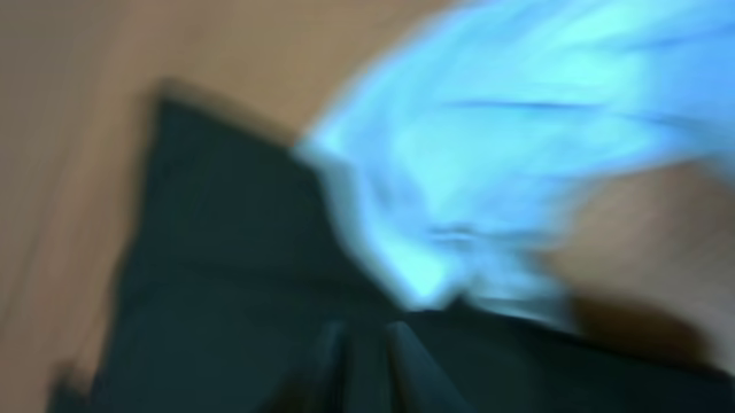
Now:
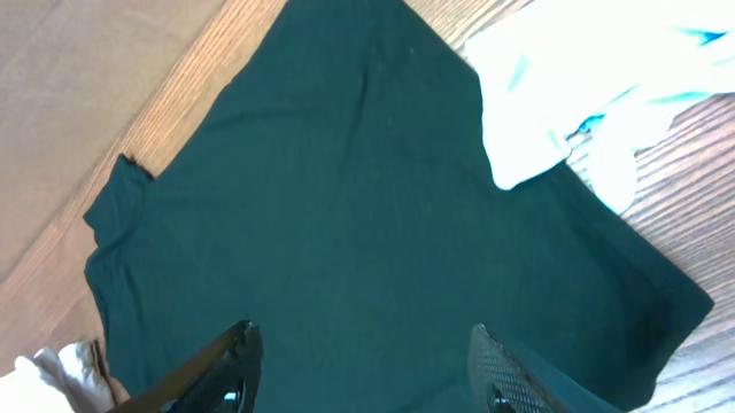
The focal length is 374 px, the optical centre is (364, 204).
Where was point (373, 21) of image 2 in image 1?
[206, 124]
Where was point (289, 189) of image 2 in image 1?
[176, 327]
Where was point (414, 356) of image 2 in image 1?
out of view
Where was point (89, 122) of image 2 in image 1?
out of view
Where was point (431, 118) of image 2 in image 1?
[287, 232]
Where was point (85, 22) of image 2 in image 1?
out of view
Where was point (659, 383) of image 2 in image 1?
out of view
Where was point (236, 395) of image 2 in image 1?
on the gripper
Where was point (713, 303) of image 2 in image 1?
out of view
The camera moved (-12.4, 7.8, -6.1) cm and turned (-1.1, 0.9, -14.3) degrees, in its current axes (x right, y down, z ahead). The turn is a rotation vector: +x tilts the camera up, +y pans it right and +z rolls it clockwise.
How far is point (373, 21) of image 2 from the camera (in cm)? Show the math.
Match in image 1: (206, 124)
Lens distortion: small
Without the rotation = (206, 124) rotated by (1.1, -0.9, 14.3) degrees = (224, 78)
Disparity in x = 224 - 373 = -149 px
Pixels from centre = 224 - 364 = -140 px
Depth = (focal length * move right - pixels from centre * move ahead) / disparity = (374 * (-12.4) - (-140) * (-6.1)) / (-149) = (-4637.6 - 854) / (-149) = -5491.6 / (-149) = 36.9 cm
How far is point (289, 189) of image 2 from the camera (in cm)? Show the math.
Match in image 1: (176, 327)
Lens distortion: small
Without the rotation = (176, 327) rotated by (1.1, -0.9, 14.3) degrees = (146, 269)
Disparity in x = 146 - 289 = -143 px
Pixels from centre = 146 - 364 = -218 px
Depth = (focal length * move right - pixels from centre * move ahead) / disparity = (374 * (-12.4) - (-218) * (-6.1)) / (-143) = (-4637.6 - 1329.8) / (-143) = -5967.4 / (-143) = 41.7 cm
